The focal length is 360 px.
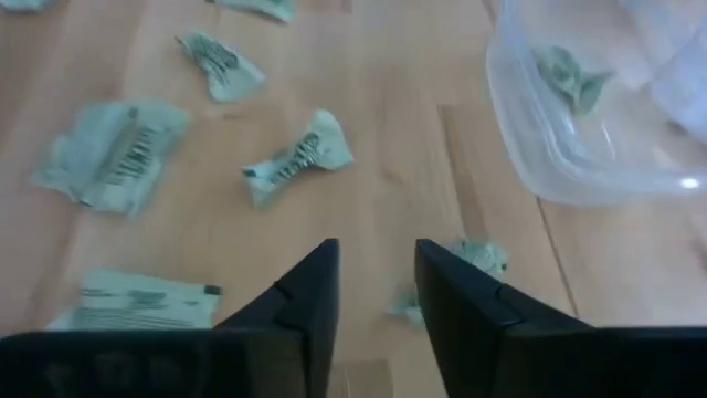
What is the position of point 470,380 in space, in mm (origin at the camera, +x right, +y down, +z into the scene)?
(24, 38, 74)

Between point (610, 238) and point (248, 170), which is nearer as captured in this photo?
point (248, 170)

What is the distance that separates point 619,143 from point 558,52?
2.74 inches

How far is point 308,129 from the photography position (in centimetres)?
17.7

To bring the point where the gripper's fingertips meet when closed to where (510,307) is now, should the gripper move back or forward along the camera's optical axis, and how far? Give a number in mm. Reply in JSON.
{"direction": "back", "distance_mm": 42}

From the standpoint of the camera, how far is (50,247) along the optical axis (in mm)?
152

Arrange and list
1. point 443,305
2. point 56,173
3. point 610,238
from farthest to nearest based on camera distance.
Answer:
point 610,238 → point 56,173 → point 443,305

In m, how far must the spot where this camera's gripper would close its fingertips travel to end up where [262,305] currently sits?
0.051

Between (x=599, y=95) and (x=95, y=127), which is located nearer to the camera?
(x=95, y=127)

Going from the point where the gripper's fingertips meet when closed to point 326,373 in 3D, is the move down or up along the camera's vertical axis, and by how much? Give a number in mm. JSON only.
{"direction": "down", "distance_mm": 22}

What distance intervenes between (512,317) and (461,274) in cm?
1.9

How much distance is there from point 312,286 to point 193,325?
9.0cm

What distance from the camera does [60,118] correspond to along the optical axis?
182 mm

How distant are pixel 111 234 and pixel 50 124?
0.073 m

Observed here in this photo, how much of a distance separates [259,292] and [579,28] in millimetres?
286

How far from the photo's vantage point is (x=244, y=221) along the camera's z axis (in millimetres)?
167

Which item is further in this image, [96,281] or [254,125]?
[254,125]

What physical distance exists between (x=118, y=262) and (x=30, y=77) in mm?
123

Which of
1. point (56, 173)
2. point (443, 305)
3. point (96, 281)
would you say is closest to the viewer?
point (443, 305)

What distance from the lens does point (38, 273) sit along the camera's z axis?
0.147m

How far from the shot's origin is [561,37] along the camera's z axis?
25.5 cm

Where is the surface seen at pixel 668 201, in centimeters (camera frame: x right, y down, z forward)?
(17.6, 0.3, 19.8)

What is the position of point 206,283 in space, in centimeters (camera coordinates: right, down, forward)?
(-6.2, 3.7, 15.3)

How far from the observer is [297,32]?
0.229m

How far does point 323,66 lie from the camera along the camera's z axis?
0.218 m

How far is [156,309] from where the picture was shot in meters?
0.140

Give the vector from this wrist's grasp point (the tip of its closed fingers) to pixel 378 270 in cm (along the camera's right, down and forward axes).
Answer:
(0.1, 1.5, 5.4)
